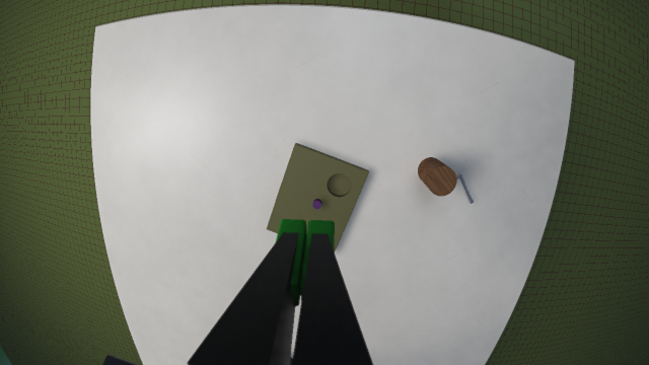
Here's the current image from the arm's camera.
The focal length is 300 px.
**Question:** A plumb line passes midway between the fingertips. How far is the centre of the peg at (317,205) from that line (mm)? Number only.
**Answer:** 52

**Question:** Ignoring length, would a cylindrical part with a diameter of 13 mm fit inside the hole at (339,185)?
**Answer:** yep

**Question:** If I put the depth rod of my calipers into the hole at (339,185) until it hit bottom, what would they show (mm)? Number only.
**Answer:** 6

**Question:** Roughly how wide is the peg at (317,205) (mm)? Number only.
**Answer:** 9

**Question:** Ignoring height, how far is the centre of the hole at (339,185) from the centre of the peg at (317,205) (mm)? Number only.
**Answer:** 28

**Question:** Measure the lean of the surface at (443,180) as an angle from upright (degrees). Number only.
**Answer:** 90

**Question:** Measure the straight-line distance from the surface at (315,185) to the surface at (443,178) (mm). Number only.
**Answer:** 122

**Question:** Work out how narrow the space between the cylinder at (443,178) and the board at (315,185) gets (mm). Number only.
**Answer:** 49

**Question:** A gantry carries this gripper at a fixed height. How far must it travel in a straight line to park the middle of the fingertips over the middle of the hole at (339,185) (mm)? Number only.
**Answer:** 31

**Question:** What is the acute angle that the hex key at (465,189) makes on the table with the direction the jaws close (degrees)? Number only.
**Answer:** 56

